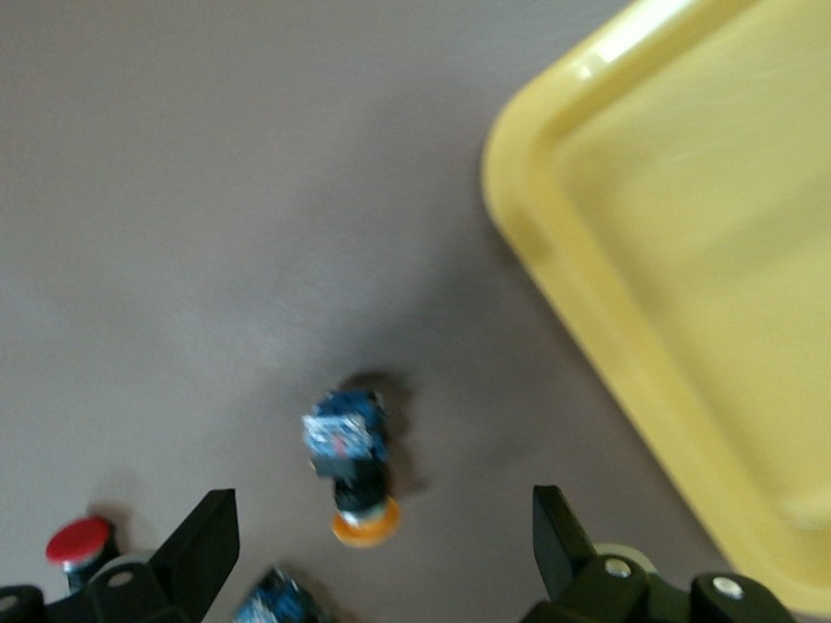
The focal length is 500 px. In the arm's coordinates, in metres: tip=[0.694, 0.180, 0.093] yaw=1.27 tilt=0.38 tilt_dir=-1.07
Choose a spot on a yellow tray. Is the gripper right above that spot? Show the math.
Yellow tray: pixel (656, 171)
Spot straight below the gripper: (446, 362)
Offset right in the image ≈ 0.082 m
Offset up in the image ≈ 0.094 m
Image right, in the arm's axes = (cos(yaw), sin(yaw)) = (cos(1.27), sin(1.27)) = (0.296, 0.955)
Image up, in the arm's axes = (-sin(yaw), cos(yaw)) = (-0.955, 0.296)
Move = offset right · image right + offset up · image up = 0.082 · (0.296, 0.955) + 0.094 · (-0.955, 0.296) = (-0.065, 0.106) m
Target = tip + move = (0.694, 0.180) + (-0.065, 0.106) = (0.629, 0.286) m
Distance to move = √((-0.065)² + 0.106²) = 0.124 m
Lined up (within 0.02 m)? 0.124 ≥ 0.02, so no
